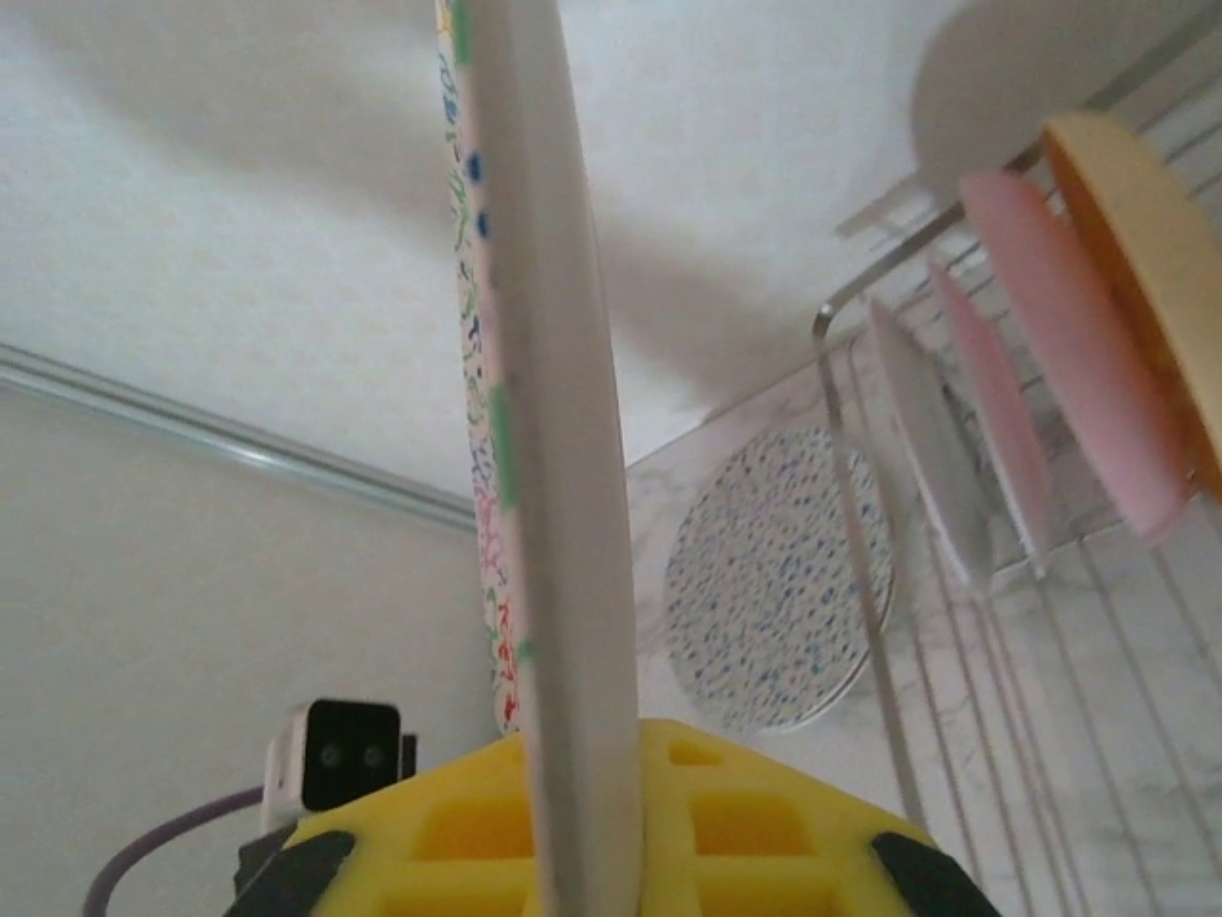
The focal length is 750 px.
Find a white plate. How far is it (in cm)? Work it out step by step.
Pixel: (936, 447)
Endpoints: (888, 310), (986, 588)
Apparent size = √((986 - 888)² + (588 - 310)²) = 295 px
Real size ≈ 15.3 cm
Depth = focal length · real size / apparent size = 750 · 15.3 / 295 = 38.9 cm
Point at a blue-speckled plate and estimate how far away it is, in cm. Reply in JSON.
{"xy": [766, 629], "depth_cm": 59.9}
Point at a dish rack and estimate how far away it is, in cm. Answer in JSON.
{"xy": [1058, 698], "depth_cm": 42.0}
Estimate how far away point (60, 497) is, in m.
0.755
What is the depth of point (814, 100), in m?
0.448
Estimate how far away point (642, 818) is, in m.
0.065
